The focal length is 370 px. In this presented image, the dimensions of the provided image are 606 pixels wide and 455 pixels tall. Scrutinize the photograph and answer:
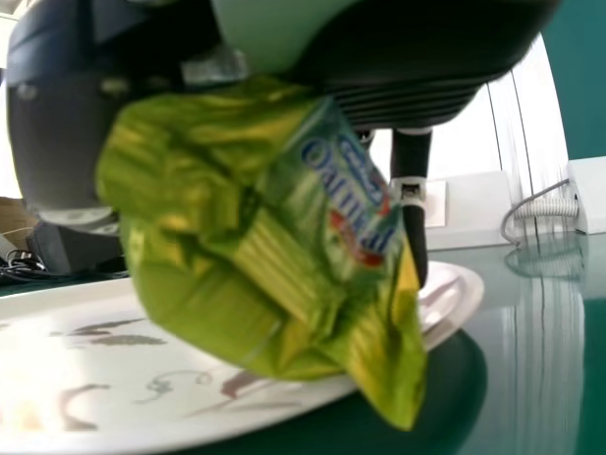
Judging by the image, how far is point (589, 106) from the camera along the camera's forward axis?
1.327 ft

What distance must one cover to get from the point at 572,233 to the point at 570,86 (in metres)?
0.216

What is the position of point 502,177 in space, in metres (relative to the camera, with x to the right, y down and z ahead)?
(0.272, -0.069, 0.459)

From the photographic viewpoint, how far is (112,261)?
1.827 feet

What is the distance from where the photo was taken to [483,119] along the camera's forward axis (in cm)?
48.9

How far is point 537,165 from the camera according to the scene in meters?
0.454

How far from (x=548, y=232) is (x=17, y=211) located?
4.216 ft

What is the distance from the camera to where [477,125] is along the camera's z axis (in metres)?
0.494

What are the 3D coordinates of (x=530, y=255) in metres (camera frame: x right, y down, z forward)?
(0.201, 0.025, 0.290)

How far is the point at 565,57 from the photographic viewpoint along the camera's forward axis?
1.366 feet

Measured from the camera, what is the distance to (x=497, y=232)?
1.309 feet

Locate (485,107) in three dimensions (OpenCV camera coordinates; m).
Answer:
(0.267, -0.177, 0.487)

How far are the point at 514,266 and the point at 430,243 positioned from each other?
0.181 meters

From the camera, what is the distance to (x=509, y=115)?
470 millimetres

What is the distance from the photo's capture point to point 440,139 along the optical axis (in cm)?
51.9
